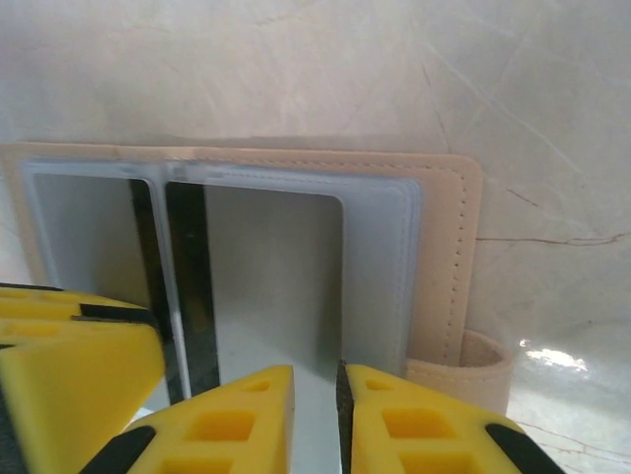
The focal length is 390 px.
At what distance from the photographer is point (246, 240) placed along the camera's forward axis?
0.100m

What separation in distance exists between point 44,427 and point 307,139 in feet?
0.269

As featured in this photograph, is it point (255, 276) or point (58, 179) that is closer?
point (255, 276)

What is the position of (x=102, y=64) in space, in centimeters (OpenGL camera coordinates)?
(-6.2, 5.1, -11.4)

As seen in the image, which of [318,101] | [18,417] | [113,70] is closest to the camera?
[18,417]

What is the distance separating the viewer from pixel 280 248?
97 millimetres

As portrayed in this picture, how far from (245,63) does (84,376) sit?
0.081 meters

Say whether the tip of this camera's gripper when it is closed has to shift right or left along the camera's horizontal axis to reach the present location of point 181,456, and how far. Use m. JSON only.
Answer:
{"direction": "left", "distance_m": 0.020}

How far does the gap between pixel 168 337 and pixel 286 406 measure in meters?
0.065

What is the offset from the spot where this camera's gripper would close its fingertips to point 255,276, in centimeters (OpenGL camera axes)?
(-1.6, 2.5, -1.0)

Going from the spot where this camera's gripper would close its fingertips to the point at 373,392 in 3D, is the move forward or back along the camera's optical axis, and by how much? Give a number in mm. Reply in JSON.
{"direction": "back", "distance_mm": 20}

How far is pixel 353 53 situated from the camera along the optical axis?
85 millimetres

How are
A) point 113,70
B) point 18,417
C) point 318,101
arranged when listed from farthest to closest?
point 113,70, point 318,101, point 18,417

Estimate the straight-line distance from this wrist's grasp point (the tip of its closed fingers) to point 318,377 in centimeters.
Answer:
1.1

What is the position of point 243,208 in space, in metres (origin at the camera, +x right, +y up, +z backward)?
(-0.017, 0.007, -0.097)

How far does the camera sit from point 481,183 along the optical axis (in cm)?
8.3

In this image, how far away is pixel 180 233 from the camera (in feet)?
0.357

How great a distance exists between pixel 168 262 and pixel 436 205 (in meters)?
0.077

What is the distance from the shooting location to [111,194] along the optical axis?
0.117 meters

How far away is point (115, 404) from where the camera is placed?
0.298 feet

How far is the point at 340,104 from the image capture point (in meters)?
0.090

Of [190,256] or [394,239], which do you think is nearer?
[394,239]

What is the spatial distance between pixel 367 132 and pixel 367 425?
0.201 feet

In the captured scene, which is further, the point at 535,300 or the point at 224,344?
the point at 224,344

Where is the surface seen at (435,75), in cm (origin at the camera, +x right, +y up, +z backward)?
(2.6, 3.4, -8.1)

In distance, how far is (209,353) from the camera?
118mm

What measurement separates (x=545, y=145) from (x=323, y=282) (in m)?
0.055
